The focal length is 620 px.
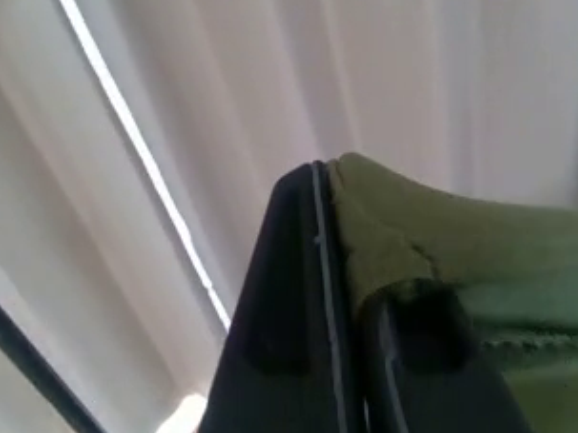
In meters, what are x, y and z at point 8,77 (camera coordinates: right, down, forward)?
(-0.318, -0.158, 0.692)

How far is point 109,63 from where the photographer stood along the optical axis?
722 mm

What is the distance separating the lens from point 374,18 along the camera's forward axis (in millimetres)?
794

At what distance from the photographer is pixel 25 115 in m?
0.728

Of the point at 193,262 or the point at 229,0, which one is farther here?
the point at 193,262

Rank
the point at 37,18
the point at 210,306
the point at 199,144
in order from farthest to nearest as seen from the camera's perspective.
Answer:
the point at 210,306 → the point at 199,144 → the point at 37,18

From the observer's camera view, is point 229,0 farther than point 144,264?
No

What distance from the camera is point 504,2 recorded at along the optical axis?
837 millimetres

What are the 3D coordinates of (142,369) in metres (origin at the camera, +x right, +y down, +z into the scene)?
(-0.255, 0.262, 1.062)

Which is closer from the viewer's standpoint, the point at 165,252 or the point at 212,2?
the point at 212,2

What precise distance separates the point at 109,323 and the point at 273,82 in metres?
0.459

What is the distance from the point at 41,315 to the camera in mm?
918

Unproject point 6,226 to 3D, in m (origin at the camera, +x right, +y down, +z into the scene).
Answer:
(-0.368, 0.012, 0.796)

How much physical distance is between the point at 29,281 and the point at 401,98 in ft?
1.931

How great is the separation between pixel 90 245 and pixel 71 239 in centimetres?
2.7

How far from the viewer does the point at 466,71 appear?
34.99 inches

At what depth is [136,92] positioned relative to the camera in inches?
29.76

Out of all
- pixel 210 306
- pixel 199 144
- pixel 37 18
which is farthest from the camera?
pixel 210 306

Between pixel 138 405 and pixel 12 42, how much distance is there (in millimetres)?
698

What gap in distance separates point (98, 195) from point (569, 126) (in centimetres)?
75.2

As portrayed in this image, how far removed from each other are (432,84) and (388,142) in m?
0.105

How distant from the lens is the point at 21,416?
3.492 ft

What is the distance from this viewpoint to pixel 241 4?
730 mm
